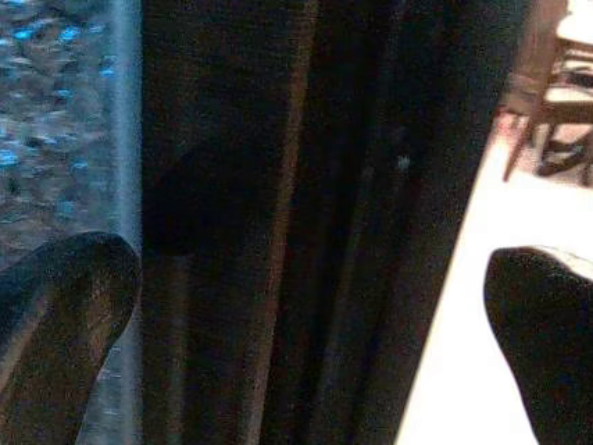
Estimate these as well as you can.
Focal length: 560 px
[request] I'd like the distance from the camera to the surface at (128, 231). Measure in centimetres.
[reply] 11.4 cm
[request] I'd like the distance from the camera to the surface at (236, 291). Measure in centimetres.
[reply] 12.6 cm
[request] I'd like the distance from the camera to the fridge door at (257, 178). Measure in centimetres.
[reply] 11.2 cm
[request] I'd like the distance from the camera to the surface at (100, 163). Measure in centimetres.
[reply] 10.8 cm
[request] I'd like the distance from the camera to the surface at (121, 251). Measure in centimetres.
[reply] 9.3 cm
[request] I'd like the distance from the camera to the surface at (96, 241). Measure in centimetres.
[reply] 8.9 cm
